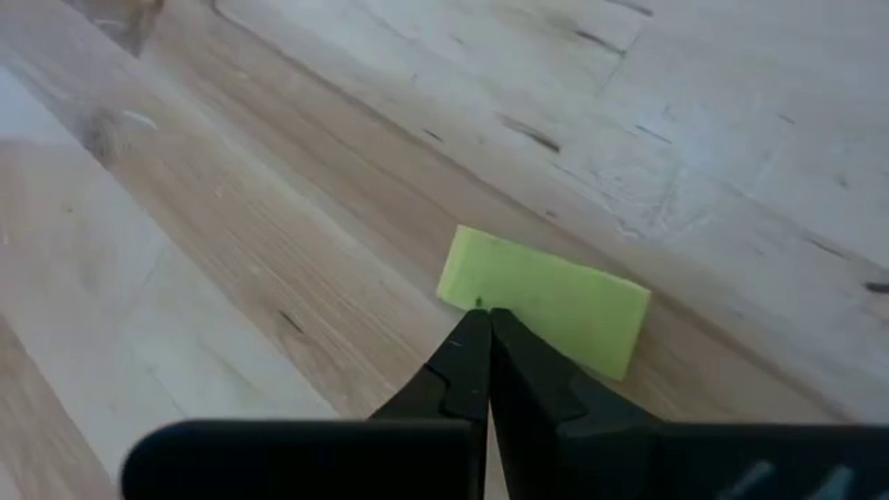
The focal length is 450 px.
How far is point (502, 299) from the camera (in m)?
0.111
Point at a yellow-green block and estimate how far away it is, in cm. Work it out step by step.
Position in the image: (581, 306)
Edge pixels: (444, 270), (637, 334)
Size in the image = sqrt((637 - 444)^2 + (334 - 270)^2) = 203 px
True size ≈ 4.8 cm
Distance from the camera = focal length * true size / size in the image = 450 * 4.8 / 203 = 10.6 cm
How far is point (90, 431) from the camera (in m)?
0.175
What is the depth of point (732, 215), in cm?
9.6
